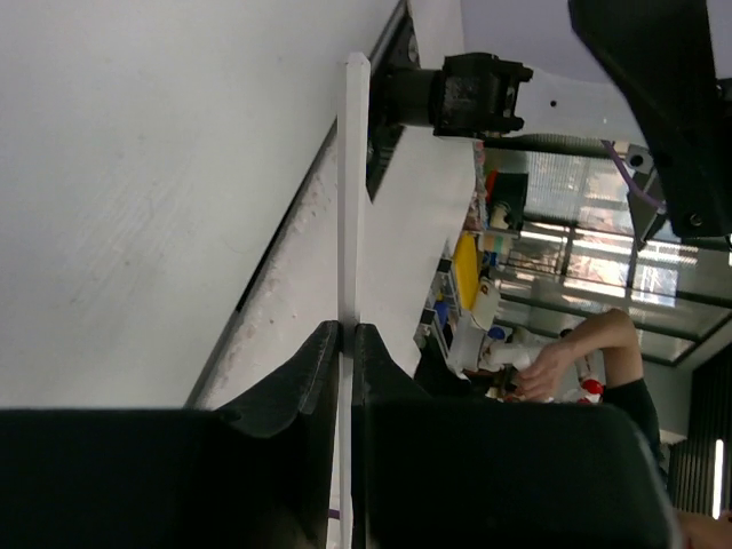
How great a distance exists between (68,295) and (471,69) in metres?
0.388

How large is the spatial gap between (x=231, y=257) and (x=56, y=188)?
0.136 meters

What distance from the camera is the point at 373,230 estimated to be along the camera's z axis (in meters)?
0.561

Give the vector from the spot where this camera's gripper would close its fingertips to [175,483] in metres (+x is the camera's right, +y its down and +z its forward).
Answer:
(-0.011, 0.001, -0.111)

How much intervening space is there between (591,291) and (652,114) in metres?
4.489

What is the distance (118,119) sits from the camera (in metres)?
0.228

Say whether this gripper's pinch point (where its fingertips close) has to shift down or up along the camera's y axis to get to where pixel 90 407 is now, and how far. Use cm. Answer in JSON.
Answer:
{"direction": "down", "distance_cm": 5.6}

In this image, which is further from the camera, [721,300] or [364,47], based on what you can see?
[721,300]

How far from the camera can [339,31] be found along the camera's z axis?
39.9 cm

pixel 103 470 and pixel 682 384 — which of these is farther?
pixel 682 384

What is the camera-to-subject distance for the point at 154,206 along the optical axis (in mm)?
260

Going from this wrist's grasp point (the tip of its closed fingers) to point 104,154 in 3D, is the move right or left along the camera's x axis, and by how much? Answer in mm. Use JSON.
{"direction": "left", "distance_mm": 126}

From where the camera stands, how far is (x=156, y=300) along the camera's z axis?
0.276 metres

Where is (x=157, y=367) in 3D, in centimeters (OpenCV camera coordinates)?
(-13.2, 5.6, 28.8)

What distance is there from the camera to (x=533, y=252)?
415.4cm

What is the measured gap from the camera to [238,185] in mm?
323

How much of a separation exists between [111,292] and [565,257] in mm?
4325

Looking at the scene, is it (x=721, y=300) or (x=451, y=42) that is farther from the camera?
(x=721, y=300)

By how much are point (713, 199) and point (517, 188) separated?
3.296 metres

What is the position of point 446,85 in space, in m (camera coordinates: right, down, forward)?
(0.086, -0.198, 0.449)

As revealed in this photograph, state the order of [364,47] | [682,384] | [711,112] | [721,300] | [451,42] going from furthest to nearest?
[682,384] > [721,300] > [451,42] > [364,47] > [711,112]

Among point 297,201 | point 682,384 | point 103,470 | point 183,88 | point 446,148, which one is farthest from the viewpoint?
point 682,384

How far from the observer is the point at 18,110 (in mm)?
188

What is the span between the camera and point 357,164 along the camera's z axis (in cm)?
11.9

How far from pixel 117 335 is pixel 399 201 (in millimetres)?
445

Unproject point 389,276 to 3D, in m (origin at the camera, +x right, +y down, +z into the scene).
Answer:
(0.041, -0.008, 0.655)

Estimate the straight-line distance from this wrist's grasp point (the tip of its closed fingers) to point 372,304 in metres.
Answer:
0.471
